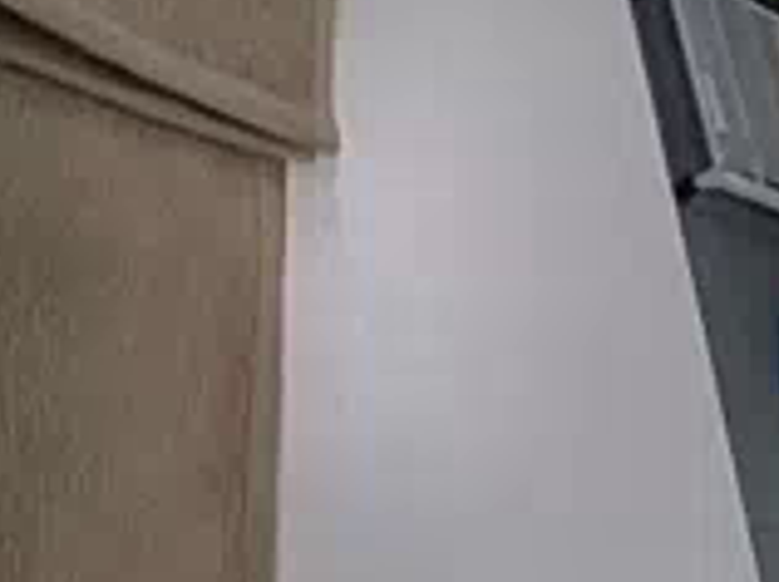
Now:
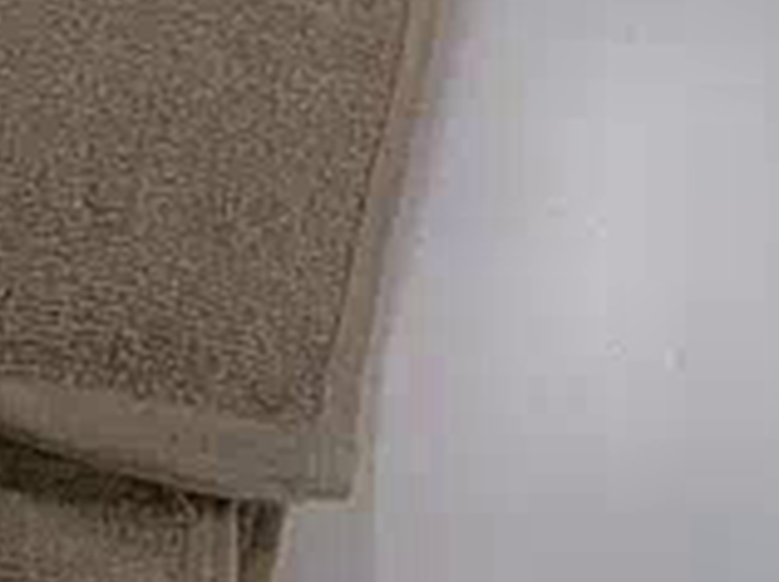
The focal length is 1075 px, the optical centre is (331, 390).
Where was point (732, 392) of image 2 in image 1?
[474, 134]
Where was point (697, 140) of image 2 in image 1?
out of view
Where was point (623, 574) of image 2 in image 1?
[417, 225]
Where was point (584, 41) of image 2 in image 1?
out of view
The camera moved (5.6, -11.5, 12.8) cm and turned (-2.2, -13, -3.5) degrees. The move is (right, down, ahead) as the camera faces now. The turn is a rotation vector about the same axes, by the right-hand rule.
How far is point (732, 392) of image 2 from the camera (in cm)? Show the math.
In image 1: (474, 134)
Lens distortion: small
With the camera's turn undone = (474, 134) rotated by (2.2, 13, 3.5) degrees = (756, 90)
Disparity in y = 90 - 392 = -302 px
Pixels from centre = 90 - 390 = -300 px
Depth = (focal length · move down - pixels from centre · move ahead) / disparity = (1075 · (-11.5) - (-300) · 12.8) / (-302) = (-12362.5 - (-3840)) / (-302) = -8522.5 / (-302) = 28.2 cm
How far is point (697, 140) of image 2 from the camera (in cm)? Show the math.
In image 1: out of view, so can't triangulate
Estimated depth ≈ 30.9 cm
